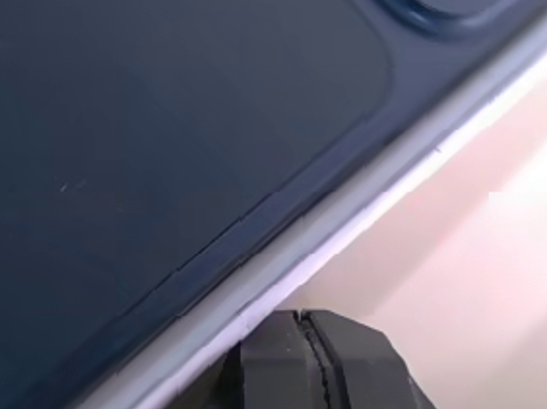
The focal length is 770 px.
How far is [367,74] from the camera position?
100 millimetres

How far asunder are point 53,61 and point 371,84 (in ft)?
0.129

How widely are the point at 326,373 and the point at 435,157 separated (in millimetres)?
37

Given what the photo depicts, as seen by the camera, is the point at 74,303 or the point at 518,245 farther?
the point at 518,245

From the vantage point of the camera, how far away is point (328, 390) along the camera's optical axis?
7.3 centimetres

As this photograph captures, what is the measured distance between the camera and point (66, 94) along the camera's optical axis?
0.284 ft

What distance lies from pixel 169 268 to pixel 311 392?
0.071 feet

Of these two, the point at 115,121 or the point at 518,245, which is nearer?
the point at 115,121

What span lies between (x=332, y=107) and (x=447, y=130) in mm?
16

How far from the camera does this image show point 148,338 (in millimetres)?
80

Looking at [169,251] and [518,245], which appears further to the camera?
[518,245]

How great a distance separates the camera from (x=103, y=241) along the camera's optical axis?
82mm

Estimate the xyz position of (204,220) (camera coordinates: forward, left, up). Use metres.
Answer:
(0.087, 0.008, -0.002)

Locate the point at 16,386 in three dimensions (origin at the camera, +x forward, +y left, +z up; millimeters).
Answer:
(74, 26, -18)

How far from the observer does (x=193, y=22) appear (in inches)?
3.74

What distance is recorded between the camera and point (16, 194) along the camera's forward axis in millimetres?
81

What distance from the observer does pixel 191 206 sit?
87 mm

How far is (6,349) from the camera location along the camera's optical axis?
7.5 cm

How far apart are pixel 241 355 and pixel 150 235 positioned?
1.8 centimetres

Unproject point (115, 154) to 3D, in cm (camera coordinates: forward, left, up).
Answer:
(8.6, 1.8, 0.6)

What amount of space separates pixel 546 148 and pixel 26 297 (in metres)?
0.096
